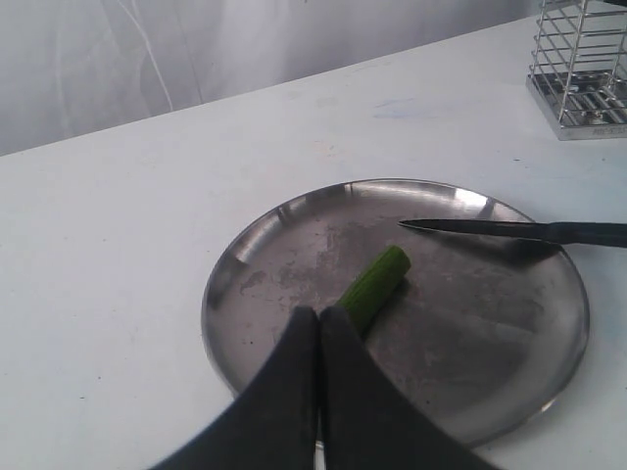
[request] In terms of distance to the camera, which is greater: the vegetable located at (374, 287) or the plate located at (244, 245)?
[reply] plate
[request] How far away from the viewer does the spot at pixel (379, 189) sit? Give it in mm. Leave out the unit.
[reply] 440
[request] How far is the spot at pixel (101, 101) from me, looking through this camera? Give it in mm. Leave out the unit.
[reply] 699
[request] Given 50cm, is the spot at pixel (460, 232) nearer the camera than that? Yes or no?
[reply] yes
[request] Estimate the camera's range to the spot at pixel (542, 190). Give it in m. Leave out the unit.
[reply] 0.425
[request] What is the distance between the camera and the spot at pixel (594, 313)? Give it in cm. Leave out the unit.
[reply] 30.6
